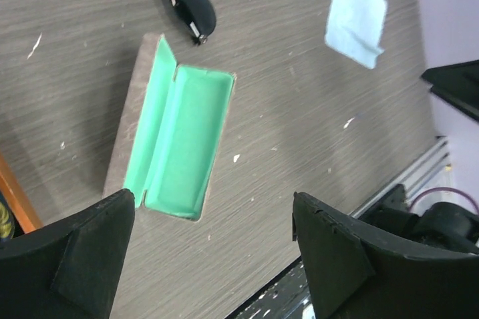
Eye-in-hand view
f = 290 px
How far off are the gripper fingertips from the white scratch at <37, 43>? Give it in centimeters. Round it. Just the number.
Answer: 23
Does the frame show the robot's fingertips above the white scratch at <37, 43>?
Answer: no
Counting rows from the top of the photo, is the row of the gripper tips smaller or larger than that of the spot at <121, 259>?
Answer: smaller
